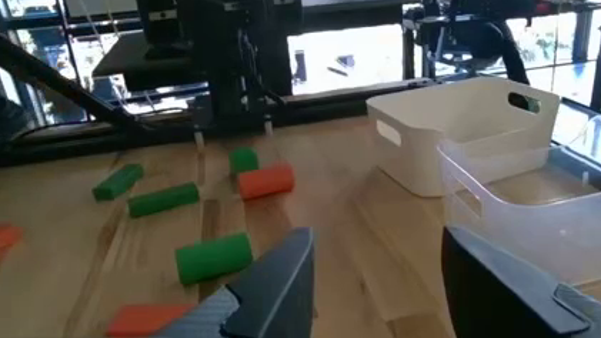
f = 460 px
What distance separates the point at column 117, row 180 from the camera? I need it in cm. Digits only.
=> 58.6
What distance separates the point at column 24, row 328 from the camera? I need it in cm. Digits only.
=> 36.9
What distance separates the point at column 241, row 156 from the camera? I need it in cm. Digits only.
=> 62.5
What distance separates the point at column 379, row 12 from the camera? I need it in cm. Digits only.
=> 117.6
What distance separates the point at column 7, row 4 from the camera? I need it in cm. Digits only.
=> 318.9
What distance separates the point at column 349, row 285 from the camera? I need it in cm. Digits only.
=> 37.3
